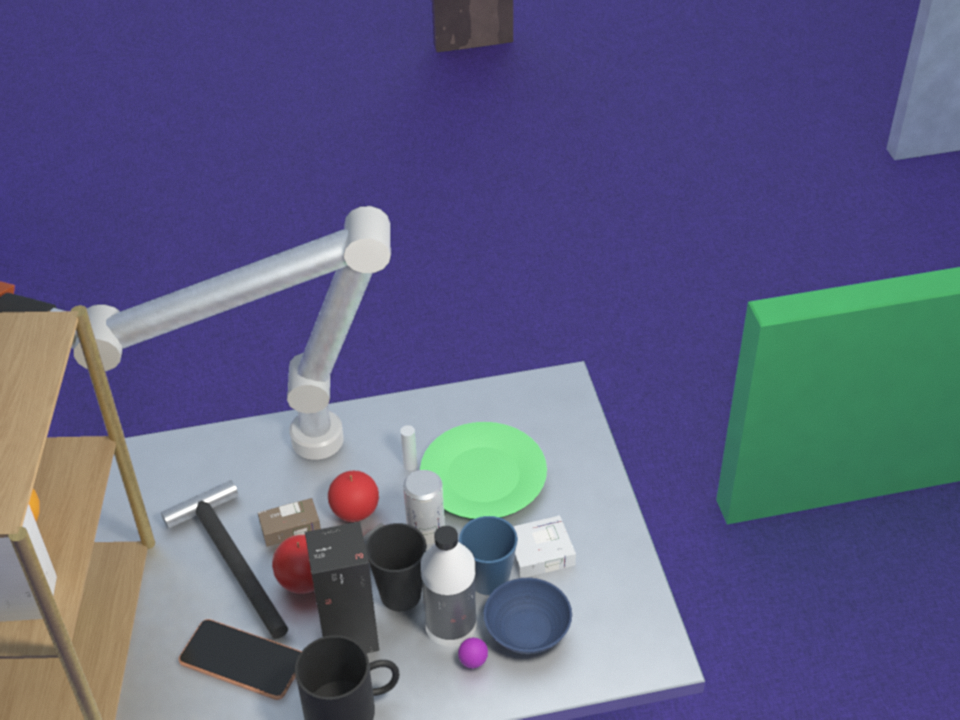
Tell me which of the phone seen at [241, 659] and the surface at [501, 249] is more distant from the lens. surface at [501, 249]
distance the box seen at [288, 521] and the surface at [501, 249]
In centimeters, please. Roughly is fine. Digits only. 197
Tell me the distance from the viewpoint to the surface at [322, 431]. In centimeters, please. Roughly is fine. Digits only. 210
